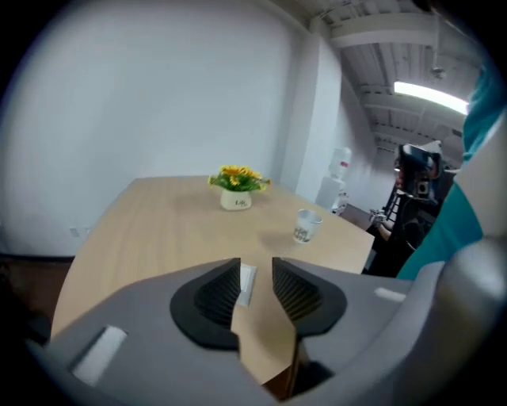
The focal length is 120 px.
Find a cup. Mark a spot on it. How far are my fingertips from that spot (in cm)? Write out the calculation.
Where the fingertips would meet: at (262, 256), depth ≈ 11.0 cm
Cup: at (306, 225), depth ≈ 31.0 cm
Ahead = object depth - fingertip depth = 31.0 - 11.0 = 20.0 cm
Right of the fingertips ≈ 13.5 cm
Down from the fingertips ≈ 1.2 cm
Straight-line distance = sqrt(ahead^2 + right^2 + down^2) = sqrt(20.0^2 + 13.5^2 + 1.2^2) = 24.2 cm
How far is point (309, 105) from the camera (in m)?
0.877
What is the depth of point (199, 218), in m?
0.357
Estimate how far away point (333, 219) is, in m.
0.523
